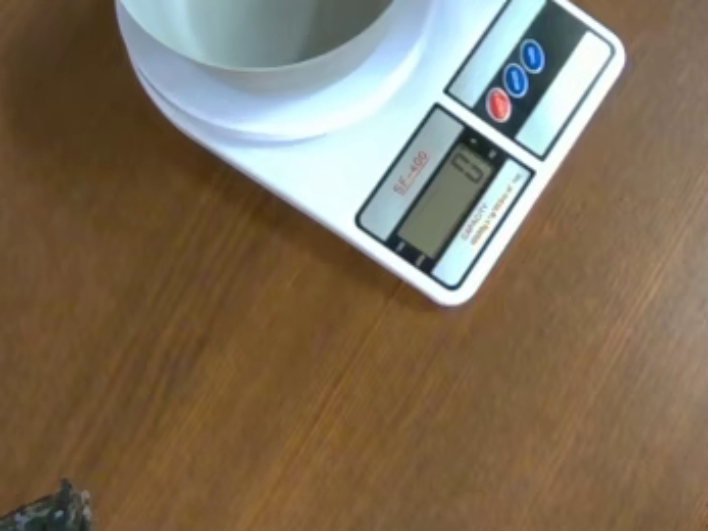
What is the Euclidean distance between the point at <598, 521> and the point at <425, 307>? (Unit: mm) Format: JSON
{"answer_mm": 123}
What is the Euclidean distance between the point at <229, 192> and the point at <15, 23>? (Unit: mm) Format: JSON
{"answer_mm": 145}
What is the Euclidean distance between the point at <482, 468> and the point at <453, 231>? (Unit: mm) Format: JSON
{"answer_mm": 106}
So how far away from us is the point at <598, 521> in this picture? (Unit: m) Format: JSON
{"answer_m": 0.279}
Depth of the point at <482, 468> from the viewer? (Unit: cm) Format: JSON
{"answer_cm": 28.8}
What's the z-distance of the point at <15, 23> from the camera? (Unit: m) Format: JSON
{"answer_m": 0.356}
